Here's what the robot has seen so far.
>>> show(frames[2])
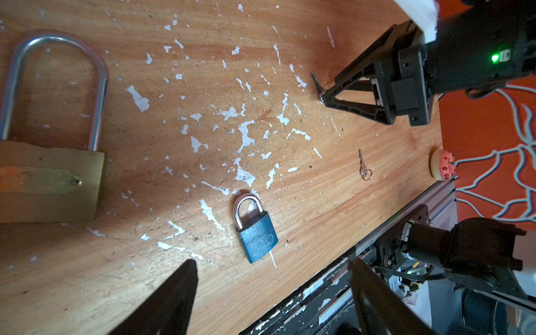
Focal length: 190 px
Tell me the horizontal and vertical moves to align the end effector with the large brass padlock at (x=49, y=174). Approximately 13.7cm to the left and 2.9cm up.
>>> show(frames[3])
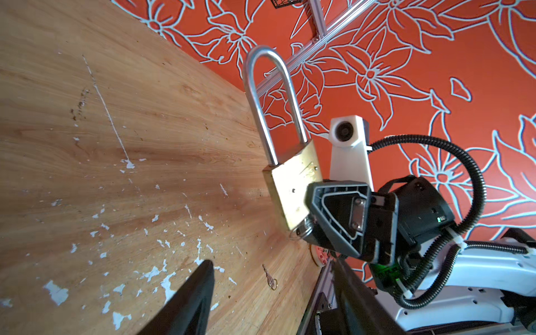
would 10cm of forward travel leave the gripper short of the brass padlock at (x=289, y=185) No.
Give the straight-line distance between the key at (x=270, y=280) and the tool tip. Around 33.1cm, I'd say.
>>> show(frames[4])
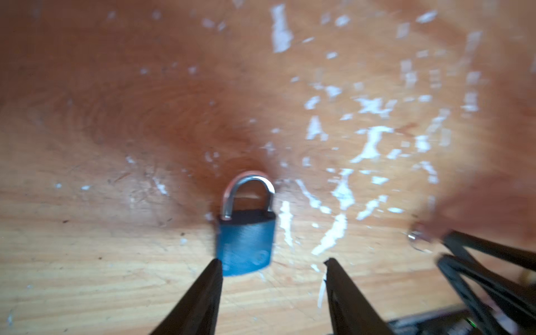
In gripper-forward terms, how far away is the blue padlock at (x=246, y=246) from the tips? That'd be 1.8cm.
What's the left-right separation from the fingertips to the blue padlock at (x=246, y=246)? 1.4cm to the left to line up with the blue padlock at (x=246, y=246).
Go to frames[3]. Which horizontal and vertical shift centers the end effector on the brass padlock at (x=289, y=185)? Jog 1.4cm to the right and 1.5cm up.
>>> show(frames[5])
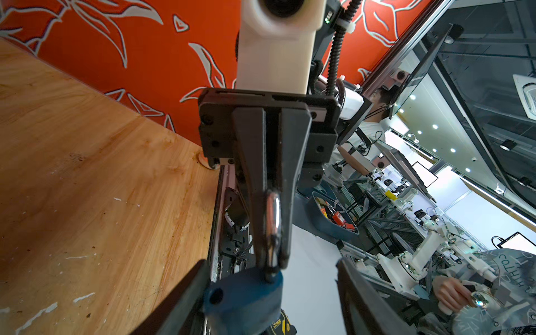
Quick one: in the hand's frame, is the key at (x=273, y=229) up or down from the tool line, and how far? 3.0cm up relative to the gripper axis.
